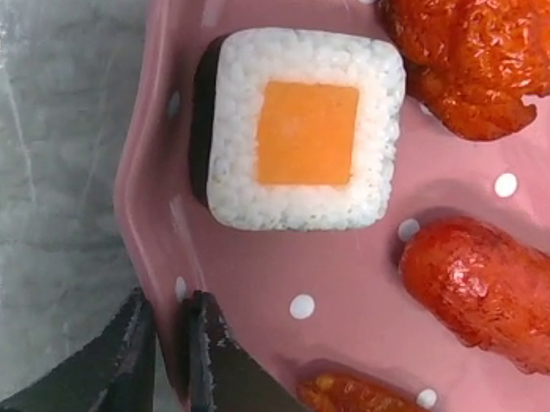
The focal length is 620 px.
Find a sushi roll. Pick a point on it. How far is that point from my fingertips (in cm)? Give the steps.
Where the fingertips would meet: at (176, 304), depth ≈ 14.9 cm
Sushi roll: at (295, 108), depth ≈ 12.0 cm
Ahead = object depth − fingertip depth = 12.0 − 14.9 = -2.9 cm
Right of the fingertips ≈ 2.4 cm
Down from the fingertips ≈ -4.2 cm
Distance = √(ahead² + right² + down²) = √((-2.9)² + 2.4² + (-4.2)²) = 5.6 cm
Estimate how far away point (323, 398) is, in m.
0.157
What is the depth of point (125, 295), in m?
0.158
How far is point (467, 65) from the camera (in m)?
0.126
